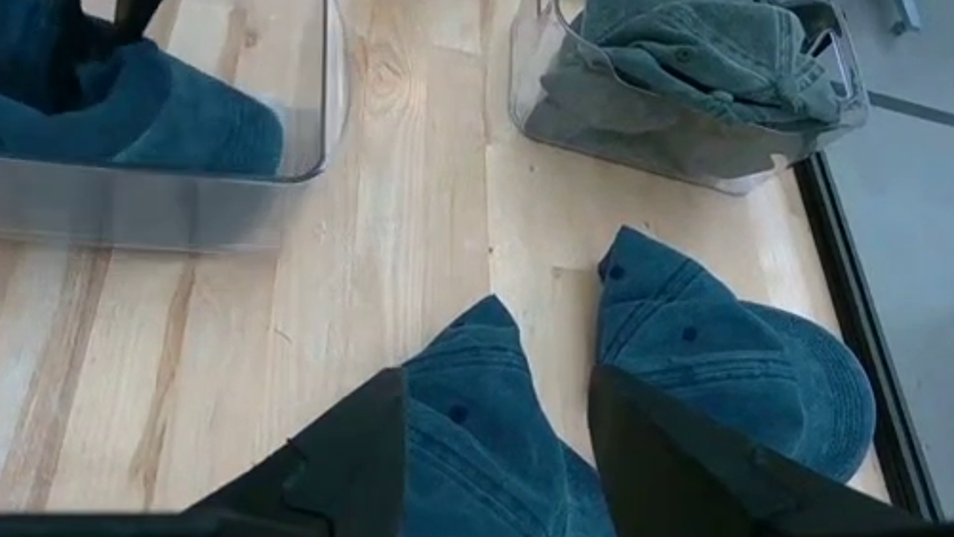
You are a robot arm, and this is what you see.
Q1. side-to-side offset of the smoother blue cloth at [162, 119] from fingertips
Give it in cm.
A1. left 14.9

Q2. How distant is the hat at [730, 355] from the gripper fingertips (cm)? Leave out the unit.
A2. 31.2

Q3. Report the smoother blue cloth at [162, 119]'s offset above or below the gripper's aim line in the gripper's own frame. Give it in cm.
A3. up 2.6

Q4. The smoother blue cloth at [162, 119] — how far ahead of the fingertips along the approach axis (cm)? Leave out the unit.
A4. 22.2

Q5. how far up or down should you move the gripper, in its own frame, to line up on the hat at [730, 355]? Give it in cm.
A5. down 11.4

